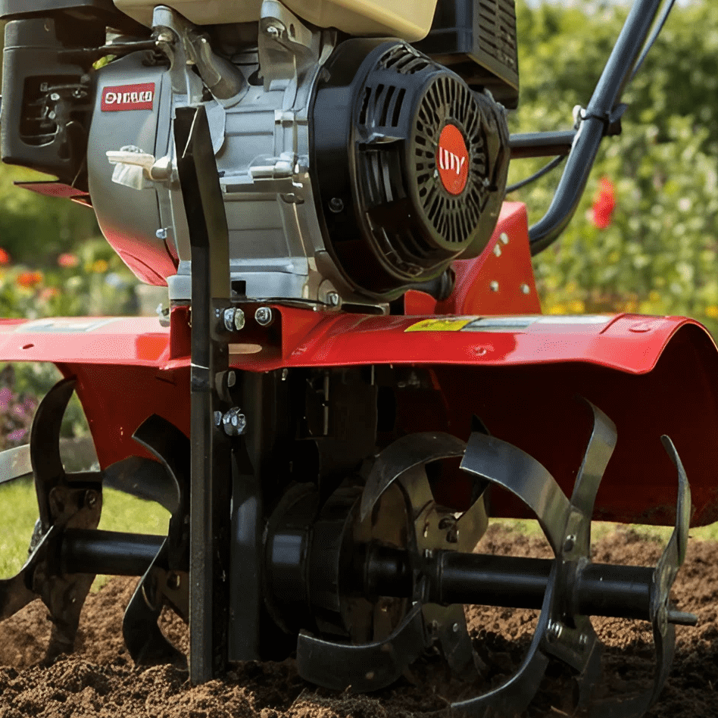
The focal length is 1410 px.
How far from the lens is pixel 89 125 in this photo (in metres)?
2.60

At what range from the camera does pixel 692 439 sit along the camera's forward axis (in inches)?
107

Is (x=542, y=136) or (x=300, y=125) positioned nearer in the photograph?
(x=300, y=125)

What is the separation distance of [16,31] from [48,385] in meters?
3.84

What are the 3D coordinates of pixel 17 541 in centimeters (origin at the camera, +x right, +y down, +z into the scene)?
(-101, 54, 410)

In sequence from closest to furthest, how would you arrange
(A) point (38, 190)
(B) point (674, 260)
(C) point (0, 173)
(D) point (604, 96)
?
(A) point (38, 190) → (D) point (604, 96) → (B) point (674, 260) → (C) point (0, 173)

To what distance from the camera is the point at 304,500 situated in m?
2.59

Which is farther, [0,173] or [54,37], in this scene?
[0,173]

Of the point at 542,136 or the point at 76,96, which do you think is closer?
the point at 76,96

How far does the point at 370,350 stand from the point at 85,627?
1.21 meters

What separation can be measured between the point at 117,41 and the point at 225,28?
0.86 ft

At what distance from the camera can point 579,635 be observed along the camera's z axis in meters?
2.43

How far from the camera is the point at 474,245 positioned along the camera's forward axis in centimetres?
275

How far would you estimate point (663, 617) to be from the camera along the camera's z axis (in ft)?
7.79

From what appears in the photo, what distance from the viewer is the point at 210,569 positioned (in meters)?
2.36

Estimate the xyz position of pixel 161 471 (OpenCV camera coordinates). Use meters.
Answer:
(-0.39, 0.22, 2.79)

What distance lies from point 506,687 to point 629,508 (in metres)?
0.64

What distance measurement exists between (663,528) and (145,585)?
2.66 meters

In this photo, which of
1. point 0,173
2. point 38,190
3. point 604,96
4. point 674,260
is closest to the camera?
point 38,190

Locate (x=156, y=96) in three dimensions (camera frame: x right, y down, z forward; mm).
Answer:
(-356, -461, 2474)

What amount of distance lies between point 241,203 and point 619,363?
0.71 meters

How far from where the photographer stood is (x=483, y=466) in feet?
7.75

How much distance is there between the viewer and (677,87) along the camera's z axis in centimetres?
1839
